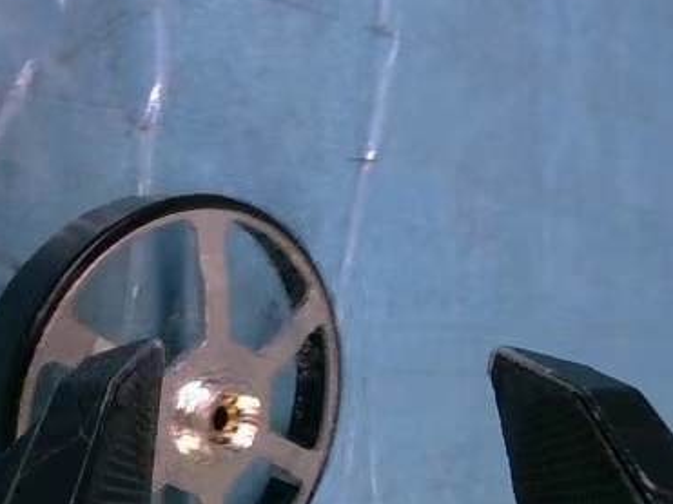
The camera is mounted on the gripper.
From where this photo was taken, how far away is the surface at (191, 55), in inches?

6.3 in.

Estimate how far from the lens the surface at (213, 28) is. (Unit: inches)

6.5 in.

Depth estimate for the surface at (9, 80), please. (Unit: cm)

13.5 cm.

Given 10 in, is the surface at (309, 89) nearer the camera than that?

Yes.

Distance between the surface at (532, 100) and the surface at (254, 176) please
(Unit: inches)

4.3 in.

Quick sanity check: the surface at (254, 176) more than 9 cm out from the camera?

Yes.

